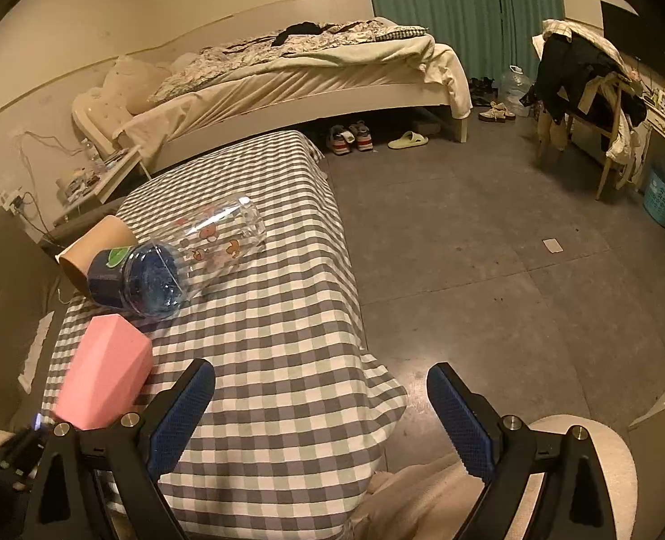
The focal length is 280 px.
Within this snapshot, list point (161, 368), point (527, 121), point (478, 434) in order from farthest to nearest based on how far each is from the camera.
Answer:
1. point (527, 121)
2. point (161, 368)
3. point (478, 434)

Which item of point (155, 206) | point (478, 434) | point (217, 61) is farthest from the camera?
point (217, 61)

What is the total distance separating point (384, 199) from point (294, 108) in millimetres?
650

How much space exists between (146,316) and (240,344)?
0.102 metres

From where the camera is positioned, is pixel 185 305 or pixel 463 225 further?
pixel 463 225

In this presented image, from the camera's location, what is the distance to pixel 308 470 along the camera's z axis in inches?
5.25

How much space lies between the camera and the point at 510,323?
68.7 cm

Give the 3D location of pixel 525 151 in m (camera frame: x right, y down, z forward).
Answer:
(1.229, -0.772, 1.334)

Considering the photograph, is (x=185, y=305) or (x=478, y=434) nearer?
(x=478, y=434)

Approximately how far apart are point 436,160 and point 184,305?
1.407 m

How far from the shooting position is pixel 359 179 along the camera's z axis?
1261mm

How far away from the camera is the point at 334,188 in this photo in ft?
4.080

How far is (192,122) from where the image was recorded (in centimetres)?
116.8

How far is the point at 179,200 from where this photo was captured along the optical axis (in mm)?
384

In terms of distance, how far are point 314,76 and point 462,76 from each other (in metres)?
0.786

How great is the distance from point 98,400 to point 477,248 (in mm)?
1032

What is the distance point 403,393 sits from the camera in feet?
0.637

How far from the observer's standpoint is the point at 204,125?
1.195 meters

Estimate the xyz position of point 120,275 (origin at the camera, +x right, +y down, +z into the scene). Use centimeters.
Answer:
(-18.2, 0.2, 18.8)

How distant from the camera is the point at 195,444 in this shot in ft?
0.487

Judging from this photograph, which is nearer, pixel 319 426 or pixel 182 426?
pixel 182 426

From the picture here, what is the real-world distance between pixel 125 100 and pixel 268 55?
3.409ft

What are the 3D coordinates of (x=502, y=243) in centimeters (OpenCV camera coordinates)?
(62.8, -10.7, 88.3)
